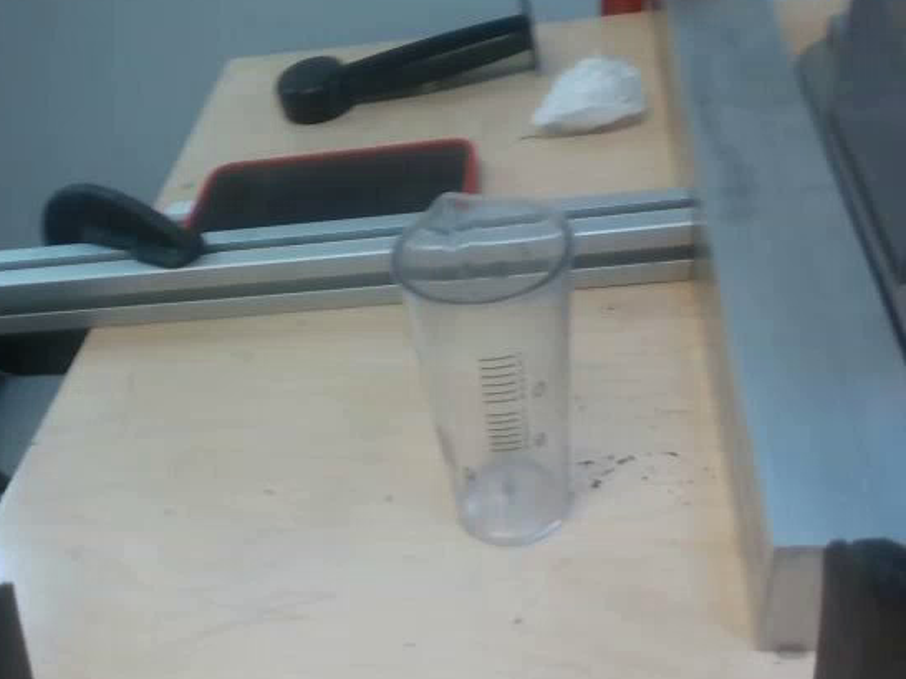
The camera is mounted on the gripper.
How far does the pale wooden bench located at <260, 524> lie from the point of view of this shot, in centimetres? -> 37.4
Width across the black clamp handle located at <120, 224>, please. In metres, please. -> 0.026
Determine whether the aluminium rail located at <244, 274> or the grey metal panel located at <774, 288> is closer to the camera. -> grey metal panel
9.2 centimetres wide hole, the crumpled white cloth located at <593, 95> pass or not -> Yes.
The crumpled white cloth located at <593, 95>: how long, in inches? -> 2.0
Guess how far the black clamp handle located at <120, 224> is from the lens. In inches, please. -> 18.2
